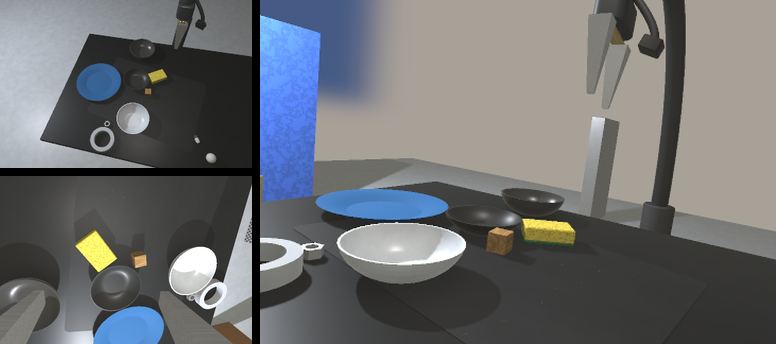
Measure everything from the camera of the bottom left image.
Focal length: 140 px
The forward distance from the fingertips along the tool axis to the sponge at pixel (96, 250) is 0.232 m.
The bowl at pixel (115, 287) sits 0.322 m from the gripper's fingertips.
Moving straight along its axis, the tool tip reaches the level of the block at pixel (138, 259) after 0.251 m.
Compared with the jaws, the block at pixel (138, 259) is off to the right.
